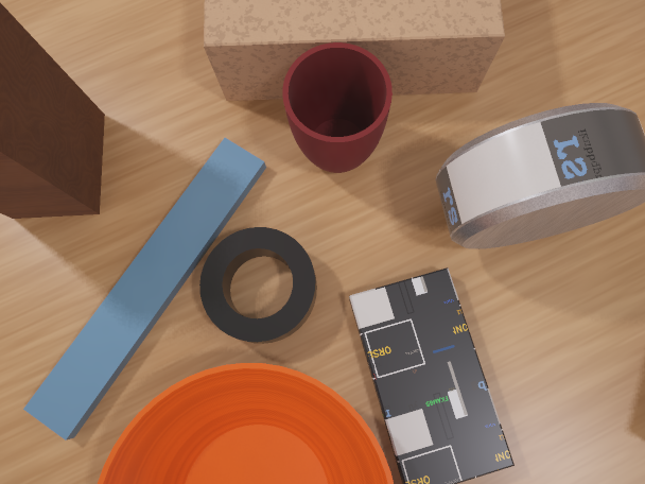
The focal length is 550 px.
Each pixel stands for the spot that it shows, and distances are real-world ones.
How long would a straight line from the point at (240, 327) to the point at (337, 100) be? approximately 12 cm
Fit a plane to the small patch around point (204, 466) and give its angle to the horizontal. approximately 0 deg
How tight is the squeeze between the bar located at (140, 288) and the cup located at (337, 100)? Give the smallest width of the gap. approximately 2 cm
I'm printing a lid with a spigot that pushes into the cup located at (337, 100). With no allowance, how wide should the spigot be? approximately 4 cm
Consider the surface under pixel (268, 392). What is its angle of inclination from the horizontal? approximately 51 deg
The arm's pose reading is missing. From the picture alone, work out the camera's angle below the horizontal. approximately 77 deg
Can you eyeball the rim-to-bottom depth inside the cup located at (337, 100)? approximately 6 cm
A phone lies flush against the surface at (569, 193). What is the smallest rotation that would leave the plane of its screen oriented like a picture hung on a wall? approximately 43 deg
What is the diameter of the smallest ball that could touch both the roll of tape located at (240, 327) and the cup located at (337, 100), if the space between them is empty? approximately 4 cm
